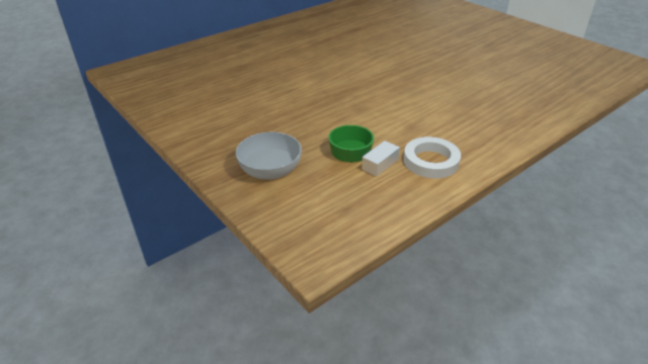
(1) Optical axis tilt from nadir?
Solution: About 51 degrees.
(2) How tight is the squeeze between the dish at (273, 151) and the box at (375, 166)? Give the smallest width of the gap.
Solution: About 12.6 cm.
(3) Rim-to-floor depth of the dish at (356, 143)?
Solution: About 3.4 cm.
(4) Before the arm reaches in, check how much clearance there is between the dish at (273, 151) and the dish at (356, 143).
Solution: About 6.2 cm.
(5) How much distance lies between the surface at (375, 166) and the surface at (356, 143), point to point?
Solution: About 12.0 cm.
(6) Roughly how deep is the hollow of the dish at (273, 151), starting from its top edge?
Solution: About 3.4 cm.
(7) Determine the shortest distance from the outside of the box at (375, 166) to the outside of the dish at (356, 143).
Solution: About 1.1 cm.
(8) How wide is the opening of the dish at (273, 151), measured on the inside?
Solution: About 13.0 cm.
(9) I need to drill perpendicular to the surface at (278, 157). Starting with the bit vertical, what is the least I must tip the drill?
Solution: About 0 degrees.
